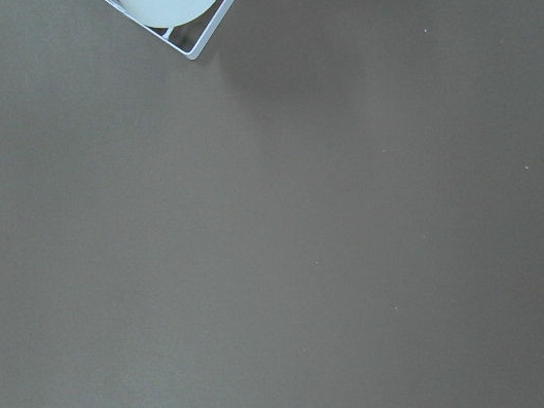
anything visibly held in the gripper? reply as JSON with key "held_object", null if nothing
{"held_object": null}
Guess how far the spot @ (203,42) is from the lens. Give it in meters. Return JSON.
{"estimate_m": 0.392}
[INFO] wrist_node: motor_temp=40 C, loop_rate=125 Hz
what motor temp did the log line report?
40 C
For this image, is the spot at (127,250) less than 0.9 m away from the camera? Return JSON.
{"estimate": true}
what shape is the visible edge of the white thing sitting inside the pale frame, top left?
Its visible edge is a smooth round curve.
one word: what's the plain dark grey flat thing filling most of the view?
Surface
